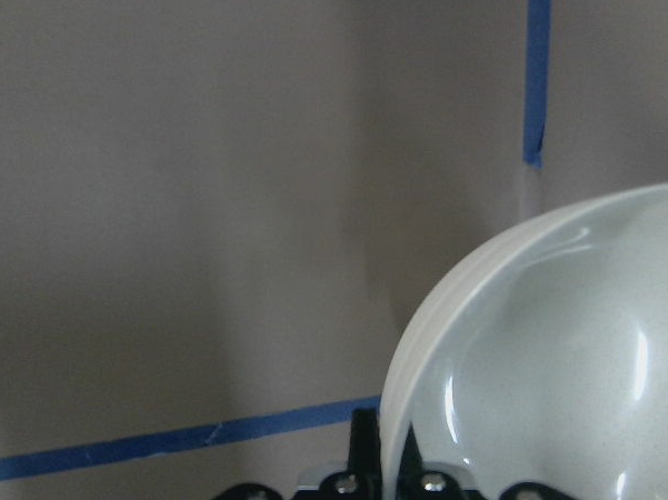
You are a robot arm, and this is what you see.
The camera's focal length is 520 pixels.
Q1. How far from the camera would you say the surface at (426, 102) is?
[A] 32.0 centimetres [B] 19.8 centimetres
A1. [B]

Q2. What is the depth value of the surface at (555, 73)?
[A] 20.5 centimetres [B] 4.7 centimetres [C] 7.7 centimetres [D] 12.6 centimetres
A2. [A]

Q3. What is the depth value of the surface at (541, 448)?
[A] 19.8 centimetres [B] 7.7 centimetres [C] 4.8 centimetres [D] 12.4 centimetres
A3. [A]

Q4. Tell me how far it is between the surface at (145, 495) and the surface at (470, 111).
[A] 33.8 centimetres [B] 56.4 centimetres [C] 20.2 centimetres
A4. [C]

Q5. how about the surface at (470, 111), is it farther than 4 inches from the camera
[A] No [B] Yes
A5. [B]

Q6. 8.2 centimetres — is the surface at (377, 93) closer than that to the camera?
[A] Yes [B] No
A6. [B]

